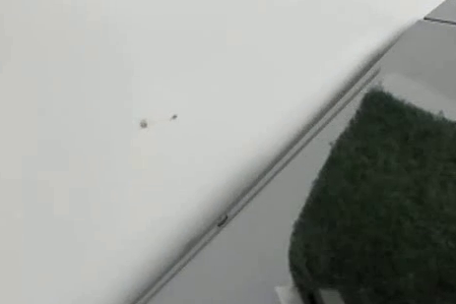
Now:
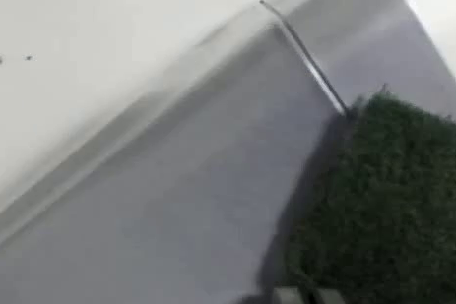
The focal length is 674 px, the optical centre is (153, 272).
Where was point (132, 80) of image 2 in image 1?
[282, 120]
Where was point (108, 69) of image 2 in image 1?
[256, 113]
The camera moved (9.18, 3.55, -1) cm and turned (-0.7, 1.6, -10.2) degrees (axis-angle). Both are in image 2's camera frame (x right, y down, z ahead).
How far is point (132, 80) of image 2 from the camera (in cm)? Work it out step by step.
Match in image 1: (282, 120)
Lens distortion: small
With the camera's turn undone = (282, 120) rotated by (0.7, -1.6, 10.2) degrees = (288, 136)
Parallax in x = 288 − 132 = 156 px
Pixels from centre = 288 − 153 = 135 px
Depth = (focal length × move right − pixels from centre × move ahead) / parallax = (674 × 9.18 − 135 × (-1)) / 156 = (6187.32 − (-135)) / 156 = 6322.32 / 156 = 40.5 cm
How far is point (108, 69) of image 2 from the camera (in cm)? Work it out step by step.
Match in image 1: (256, 113)
Lens distortion: small
With the camera's turn undone = (256, 113) rotated by (0.7, -1.6, 10.2) degrees = (264, 124)
Parallax in x = 264 − 108 = 156 px
Pixels from centre = 264 − 153 = 111 px
Depth = (focal length × move right − pixels from centre × move ahead) / parallax = (674 × 9.18 − 111 × (-1)) / 156 = (6187.32 − (-111)) / 156 = 6298.32 / 156 = 40.4 cm
